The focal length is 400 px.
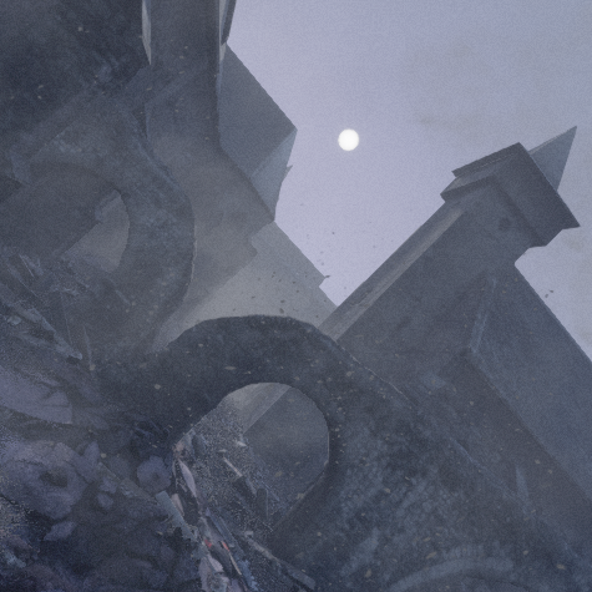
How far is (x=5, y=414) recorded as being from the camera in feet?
16.5

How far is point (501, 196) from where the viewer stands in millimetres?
15710

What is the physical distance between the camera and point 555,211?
52.7ft

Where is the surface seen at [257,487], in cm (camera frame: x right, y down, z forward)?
(-94, 483, 1031)

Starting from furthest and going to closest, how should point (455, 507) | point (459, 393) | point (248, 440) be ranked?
1. point (248, 440)
2. point (459, 393)
3. point (455, 507)

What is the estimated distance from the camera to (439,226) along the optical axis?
53.7 feet

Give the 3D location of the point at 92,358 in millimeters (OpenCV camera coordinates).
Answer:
(-4259, 1299, 8673)

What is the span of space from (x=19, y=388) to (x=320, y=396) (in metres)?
5.03

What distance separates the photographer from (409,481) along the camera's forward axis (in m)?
8.39

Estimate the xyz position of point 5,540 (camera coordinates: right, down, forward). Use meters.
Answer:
(-2.49, 2.10, 3.63)

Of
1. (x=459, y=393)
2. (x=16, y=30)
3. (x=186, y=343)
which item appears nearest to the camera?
(x=16, y=30)

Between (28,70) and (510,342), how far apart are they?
15.8 metres

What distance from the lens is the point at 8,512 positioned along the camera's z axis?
13.2 feet

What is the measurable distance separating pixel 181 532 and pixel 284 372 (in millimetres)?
3343

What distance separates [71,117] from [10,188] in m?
1.48

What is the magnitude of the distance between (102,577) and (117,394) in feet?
12.8

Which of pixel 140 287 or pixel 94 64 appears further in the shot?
pixel 140 287

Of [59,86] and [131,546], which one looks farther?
[59,86]

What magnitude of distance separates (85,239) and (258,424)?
32.9 feet

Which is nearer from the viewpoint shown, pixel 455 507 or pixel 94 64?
pixel 94 64

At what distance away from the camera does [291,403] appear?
1429cm

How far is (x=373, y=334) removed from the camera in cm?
1482

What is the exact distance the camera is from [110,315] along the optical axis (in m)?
8.76
